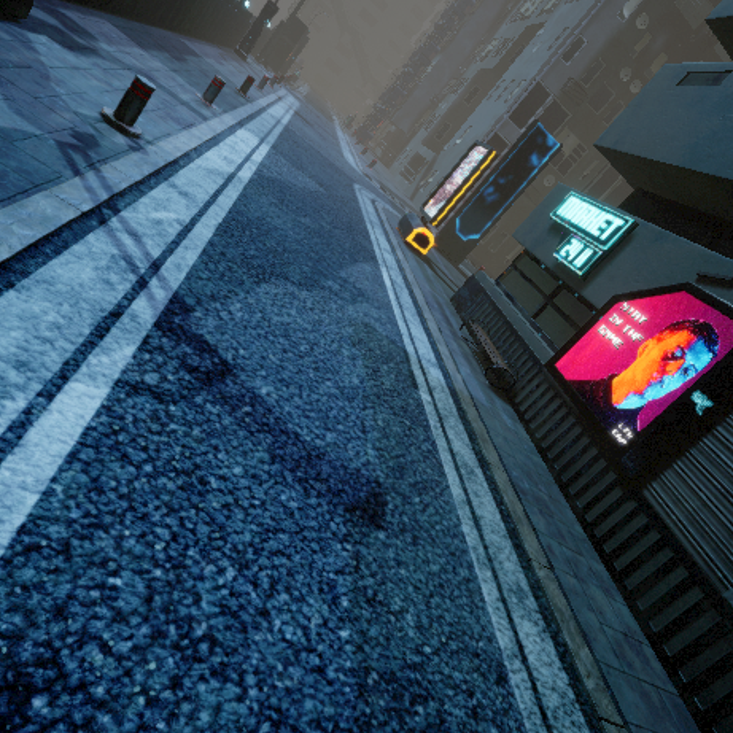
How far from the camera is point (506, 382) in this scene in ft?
27.6

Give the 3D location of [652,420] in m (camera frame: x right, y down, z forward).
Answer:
(3.33, 0.61, 5.73)

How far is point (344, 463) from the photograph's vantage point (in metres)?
3.76

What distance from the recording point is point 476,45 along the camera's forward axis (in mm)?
35908

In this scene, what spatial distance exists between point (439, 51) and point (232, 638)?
44.9 meters

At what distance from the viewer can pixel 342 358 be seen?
5158mm

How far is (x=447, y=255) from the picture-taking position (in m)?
18.1

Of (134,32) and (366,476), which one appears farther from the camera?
(134,32)

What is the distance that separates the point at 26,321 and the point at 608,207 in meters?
8.76

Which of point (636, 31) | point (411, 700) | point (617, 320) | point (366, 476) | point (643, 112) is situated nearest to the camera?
point (411, 700)

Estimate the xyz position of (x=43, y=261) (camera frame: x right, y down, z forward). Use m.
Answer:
(-2.00, -0.67, 3.31)

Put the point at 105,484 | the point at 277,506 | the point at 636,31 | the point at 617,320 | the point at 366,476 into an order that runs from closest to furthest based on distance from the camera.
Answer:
the point at 105,484 → the point at 277,506 → the point at 366,476 → the point at 617,320 → the point at 636,31

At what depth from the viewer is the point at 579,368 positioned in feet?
23.7

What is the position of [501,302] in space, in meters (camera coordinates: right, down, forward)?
(2.71, -1.29, 9.85)

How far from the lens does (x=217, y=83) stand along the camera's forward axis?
9.99 meters

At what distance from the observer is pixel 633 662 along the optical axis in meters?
4.28

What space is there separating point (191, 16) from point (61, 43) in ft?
37.8

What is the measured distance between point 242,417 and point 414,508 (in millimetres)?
1481

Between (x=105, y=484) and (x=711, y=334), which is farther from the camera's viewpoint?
(x=711, y=334)

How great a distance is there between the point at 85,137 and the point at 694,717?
7.52 meters

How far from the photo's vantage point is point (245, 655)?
88.0 inches

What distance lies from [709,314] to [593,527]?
9.60ft

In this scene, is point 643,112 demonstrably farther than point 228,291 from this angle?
Yes
